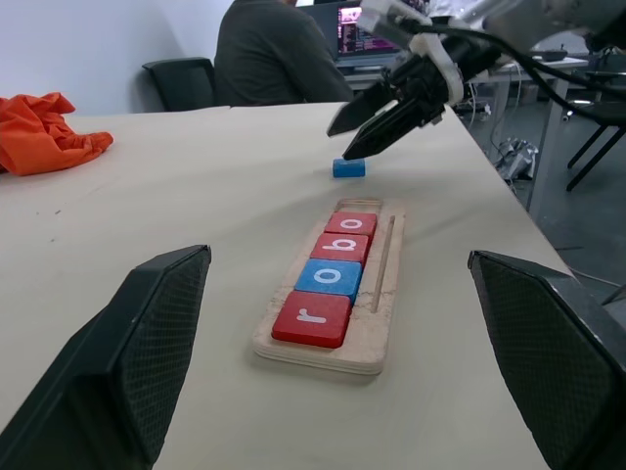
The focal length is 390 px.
Operator: In this photo, does the person located at 279,49 lie less than 200 cm from the point the shot was taken from? Answer yes or no.
Robot: Yes.
Operator: Give the depth of point 308,344 relative to the camera. Answer in cm. Round it.
Robot: 16 cm.
Operator: What distance separates point 84,181 from the camera (cm)? Round it.
Robot: 40 cm.
Operator: How far away does point 334,407 sit from the point where this was shot (cm)? Round it.
Robot: 14 cm.
Operator: Give the depth of point 521,406 relative to the camera. Answer in cm. Round it.
Robot: 8 cm.
Operator: Which is the more faraway one, point 159,288 or point 306,288?
Robot: Point 306,288.
Operator: Find the real distance, not the image one, between the person located at 279,49 and point 306,288. Answer in cm. Round it.
Robot: 100 cm.
